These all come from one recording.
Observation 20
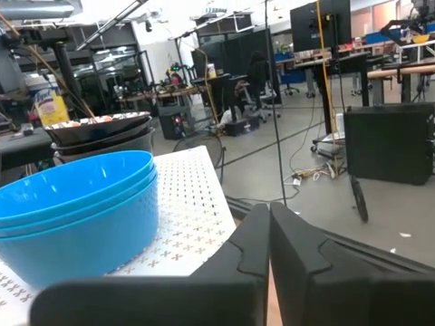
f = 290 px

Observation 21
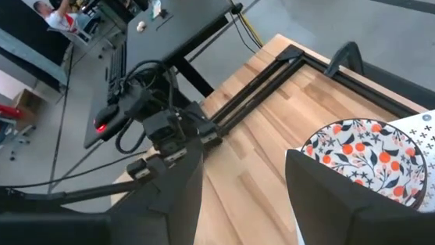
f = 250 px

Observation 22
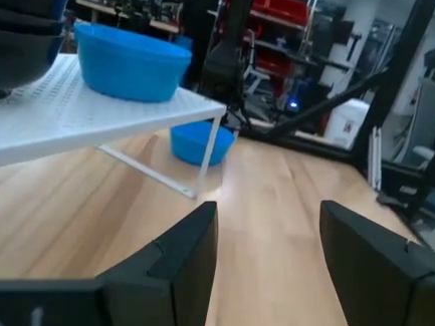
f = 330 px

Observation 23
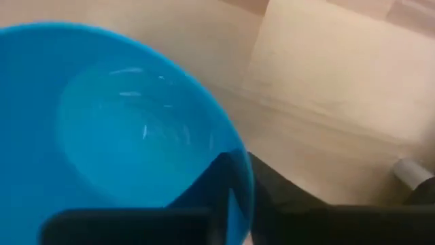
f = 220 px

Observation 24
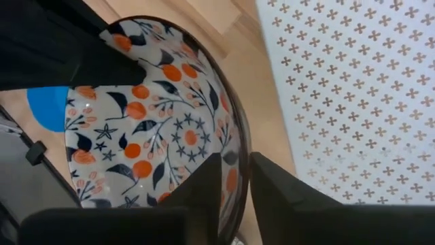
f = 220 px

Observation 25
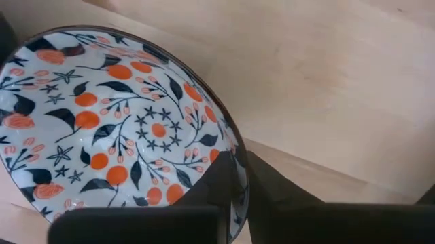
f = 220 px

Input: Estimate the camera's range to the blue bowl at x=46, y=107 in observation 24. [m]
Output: 0.40m
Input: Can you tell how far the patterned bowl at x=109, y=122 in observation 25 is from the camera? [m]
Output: 0.14m
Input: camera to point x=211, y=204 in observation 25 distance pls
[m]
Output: 0.06m
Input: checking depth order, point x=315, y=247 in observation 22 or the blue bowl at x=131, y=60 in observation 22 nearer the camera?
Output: the blue bowl at x=131, y=60 in observation 22
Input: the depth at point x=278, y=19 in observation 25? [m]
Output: 0.11m
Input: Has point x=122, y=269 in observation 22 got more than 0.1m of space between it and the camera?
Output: no
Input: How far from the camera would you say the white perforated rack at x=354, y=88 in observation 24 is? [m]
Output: 0.17m
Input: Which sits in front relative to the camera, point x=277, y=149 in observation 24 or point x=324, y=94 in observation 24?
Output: point x=324, y=94 in observation 24
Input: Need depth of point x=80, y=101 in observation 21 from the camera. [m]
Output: 4.06m
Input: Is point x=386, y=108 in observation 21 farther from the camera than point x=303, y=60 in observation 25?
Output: yes
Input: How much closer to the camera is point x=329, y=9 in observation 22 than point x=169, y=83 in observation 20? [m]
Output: 1.30m
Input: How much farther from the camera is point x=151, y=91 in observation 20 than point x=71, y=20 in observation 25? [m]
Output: 5.02m
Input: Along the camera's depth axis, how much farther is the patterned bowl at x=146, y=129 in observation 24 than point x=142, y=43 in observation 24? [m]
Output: 0.03m
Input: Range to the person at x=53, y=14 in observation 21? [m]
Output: 4.55m
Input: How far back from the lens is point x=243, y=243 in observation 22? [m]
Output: 0.39m
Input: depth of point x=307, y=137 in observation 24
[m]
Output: 0.18m
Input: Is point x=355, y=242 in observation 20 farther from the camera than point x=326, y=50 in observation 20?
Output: no
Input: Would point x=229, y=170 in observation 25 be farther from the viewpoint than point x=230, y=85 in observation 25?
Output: no
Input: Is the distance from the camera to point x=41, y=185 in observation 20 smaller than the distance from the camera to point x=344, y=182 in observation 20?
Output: yes
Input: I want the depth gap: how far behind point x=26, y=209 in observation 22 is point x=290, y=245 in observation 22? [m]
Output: 0.06m
